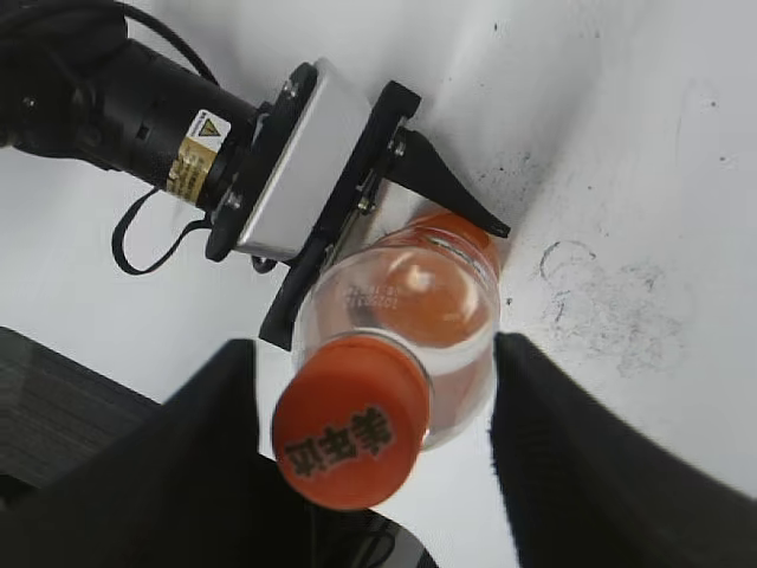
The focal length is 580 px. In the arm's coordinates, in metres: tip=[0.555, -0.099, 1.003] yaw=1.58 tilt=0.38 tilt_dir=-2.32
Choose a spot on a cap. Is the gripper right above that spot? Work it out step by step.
Cap: pixel (350, 423)
Where the gripper would land: (375, 383)
Offset right in the image ≈ 0.001 m
Offset up in the image ≈ -0.001 m
Image right, in the arm's axes = (cos(yaw), sin(yaw)) = (cos(1.58), sin(1.58)) = (-0.009, 1.000)
Image up, in the arm's axes = (-sin(yaw), cos(yaw)) = (-1.000, -0.009)
Move = offset right · image right + offset up · image up = 0.001 · (-0.009, 1.000) + (-0.001) · (-1.000, -0.009) = (0.001, 0.001) m
New position = tip + move = (0.555, -0.099) + (0.001, 0.001) = (0.556, -0.098) m
Distance to move = √(0.001² + 0.001²) = 0.001 m
Lined up (within 0.02 m)? 0.001 < 0.02, so yes
